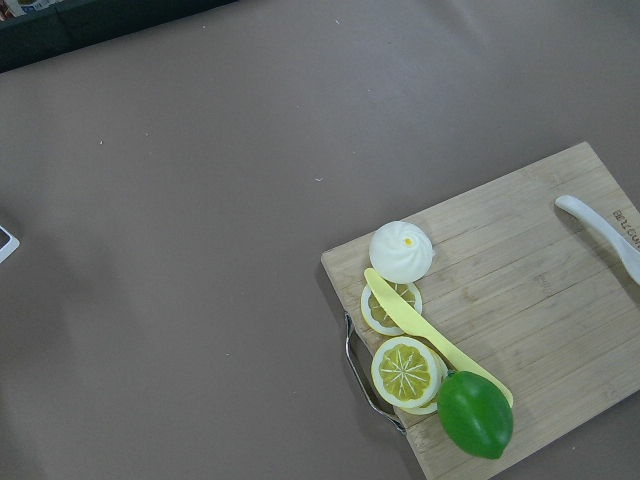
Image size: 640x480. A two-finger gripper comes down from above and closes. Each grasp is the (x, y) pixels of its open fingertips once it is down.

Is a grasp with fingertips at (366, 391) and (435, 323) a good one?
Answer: Yes

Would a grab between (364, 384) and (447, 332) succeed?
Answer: Yes

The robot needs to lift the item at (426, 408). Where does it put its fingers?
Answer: [[357, 363], [447, 329]]

